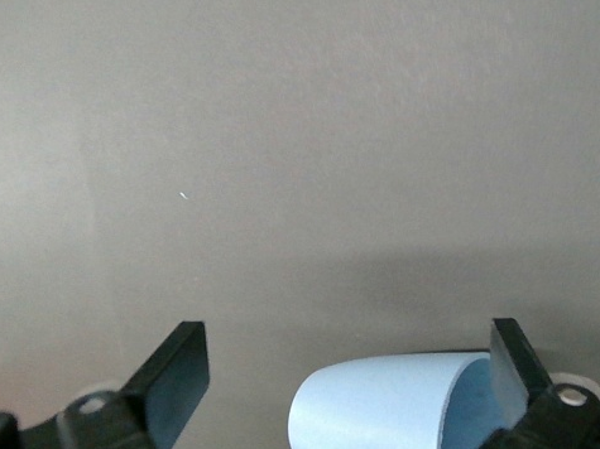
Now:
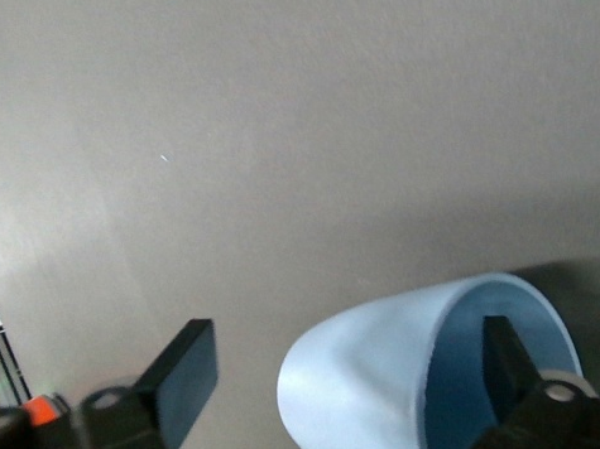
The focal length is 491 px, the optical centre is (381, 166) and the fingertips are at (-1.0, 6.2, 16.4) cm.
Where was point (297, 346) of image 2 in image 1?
[312, 382]
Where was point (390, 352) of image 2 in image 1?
[408, 402]
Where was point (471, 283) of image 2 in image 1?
[476, 356]
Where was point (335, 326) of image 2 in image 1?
[353, 371]
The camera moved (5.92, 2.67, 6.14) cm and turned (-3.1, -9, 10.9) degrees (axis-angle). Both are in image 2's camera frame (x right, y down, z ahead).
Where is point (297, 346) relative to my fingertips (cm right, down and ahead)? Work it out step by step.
Match in image 1: (312, 382)
Lens distortion: small
With the camera's turn undone = (312, 382) rotated by (3.1, 9, -10.9) degrees = (428, 352)
Disparity in x = 428 - 297 = 131 px
Pixels from centre = 428 - 381 = 47 px
Depth = (focal length * move right - pixels from centre * move ahead) / disparity = (491 * 5.92 - 47 * 6.14) / 131 = (2906.72 - 288.58) / 131 = 2618.14 / 131 = 20.0 cm
Right of the camera = (x - centre x) * depth / focal length = (297 - 381) * 20.0 / 491 = -3.4 cm
Down from the camera = (y - centre y) * depth / focal length = (346 - 166) * 20.0 / 491 = 7.3 cm
From the fingertips = (right, down, depth) - fingertips = (-3.4, 7.3, 20.0) - (-1.0, 6.2, 16.4) = (-2.4, 1.1, 3.6) cm
Would the fingertips close on that exact spot? no
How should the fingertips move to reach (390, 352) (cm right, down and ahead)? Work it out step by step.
Match in image 1: (408, 402)
Lens distortion: small
With the camera's turn undone = (408, 402) rotated by (3.1, 9, -10.9) degrees = (527, 360)
Disparity in x = 527 - 390 = 137 px
Pixels from centre = 527 - 381 = 146 px
Depth = (focal length * move right - pixels from centre * move ahead) / disparity = (491 * 5.92 - 146 * 6.14) / 137 = (2906.72 - 896.44) / 137 = 2010.28 / 137 = 14.7 cm
Right of the camera = (x - centre x) * depth / focal length = (390 - 381) * 14.7 / 491 = 0.3 cm
Down from the camera = (y - centre y) * depth / focal length = (352 - 166) * 14.7 / 491 = 5.6 cm
From the fingertips = (right, down, depth) - fingertips = (0.3, 5.6, 14.7) - (-1.0, 6.2, 16.4) = (1.3, -0.6, -1.7) cm
Would the fingertips close on that exact spot? yes
